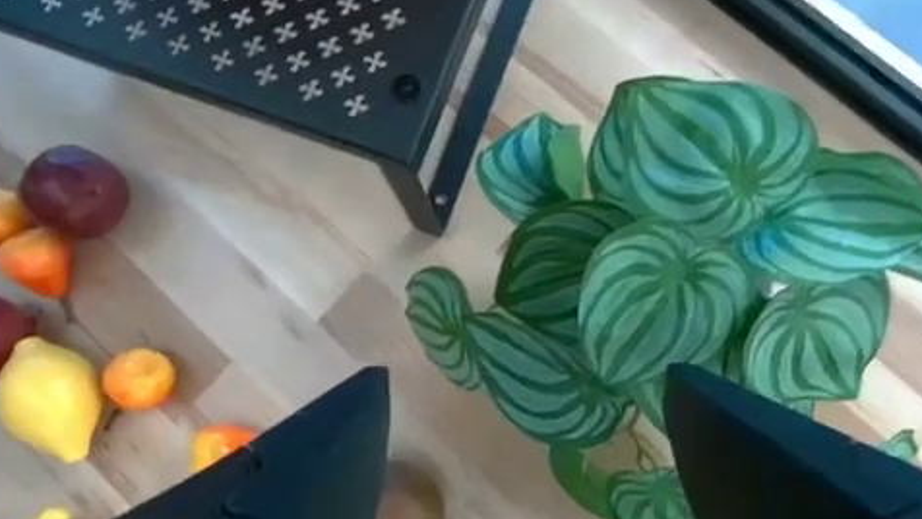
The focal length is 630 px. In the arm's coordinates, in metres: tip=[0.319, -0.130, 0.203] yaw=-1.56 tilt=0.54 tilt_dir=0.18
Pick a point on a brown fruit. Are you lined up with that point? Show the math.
Brown fruit: pixel (72, 184)
Going straight down, the gripper lands at: (543, 386)
Gap right in the picture ≈ -0.226 m
Gap up in the picture ≈ 0.096 m
Picture right, in the arm's axes = (cos(yaw), sin(yaw)) = (cos(-1.56), sin(-1.56)) = (0.011, -1.000)
Picture up, in the arm's axes = (-sin(yaw), cos(yaw)) = (1.000, 0.011)
Move = gap right × picture right + gap up × picture up = -0.226 × (0.011, -1.000) + 0.096 × (1.000, 0.011) = (0.094, 0.227) m
Goal = tip + move = (0.319, -0.130) + (0.094, 0.227) = (0.413, 0.097) m
Length of the move = √(0.094² + 0.227²) = 0.246 m
Lined up (within 0.02 m)? 0.246 ≥ 0.02, so no
